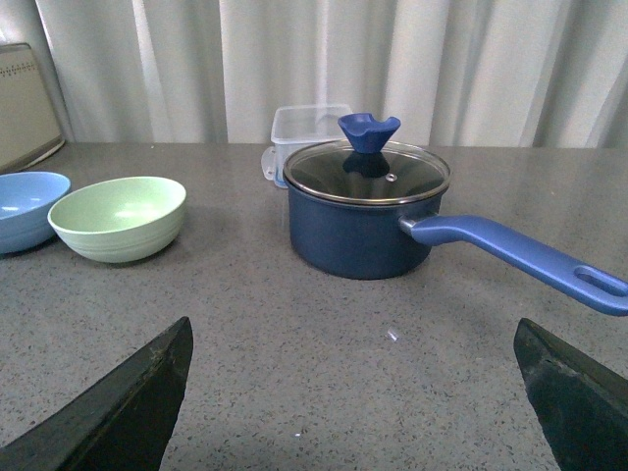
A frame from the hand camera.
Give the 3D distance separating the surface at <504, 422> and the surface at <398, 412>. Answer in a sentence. That's roughly 2.8 in.
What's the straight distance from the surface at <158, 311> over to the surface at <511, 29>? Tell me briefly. 28.1 in or so.
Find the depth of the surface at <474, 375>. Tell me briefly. Depth: 11.5 in.
